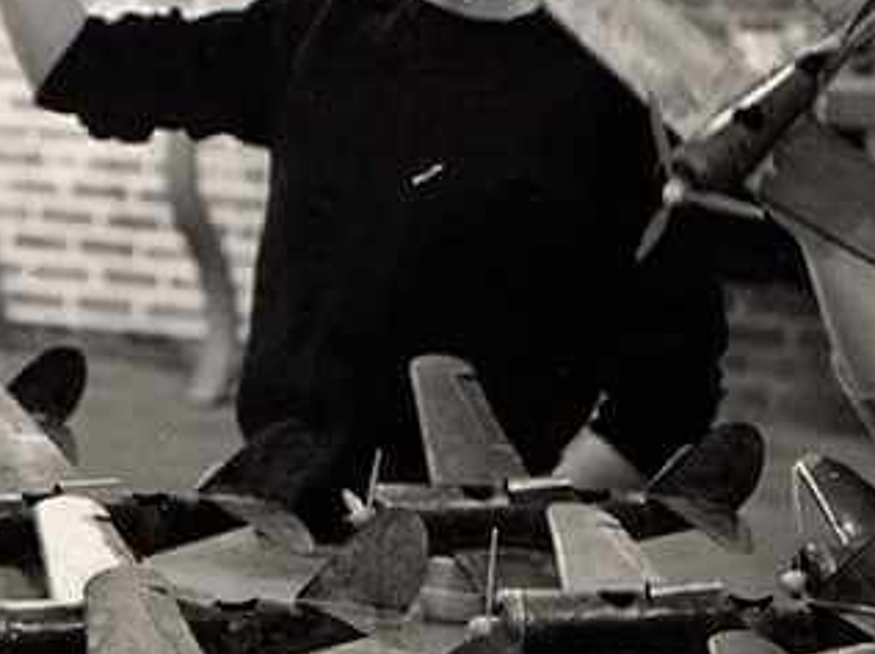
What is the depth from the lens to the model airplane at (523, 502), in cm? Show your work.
Edges: (413, 403), (761, 477)
Actual size across the line of sight: about 34.5 cm
Apparent size = sqrt((761 - 413)^2 + (477 - 403)^2) = 356 px
Focal length: about 3880 px
Distance = focal length * actual size / apparent size = 3880 * 34.5 / 356 = 376.0 cm
